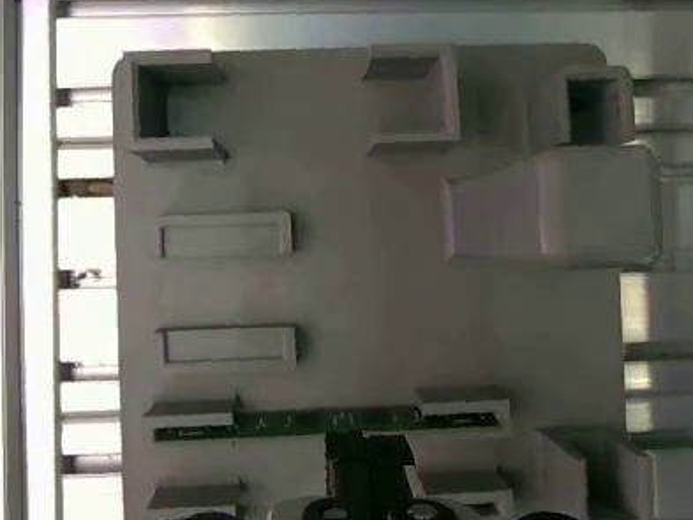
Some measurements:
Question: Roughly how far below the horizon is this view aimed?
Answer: 85 deg

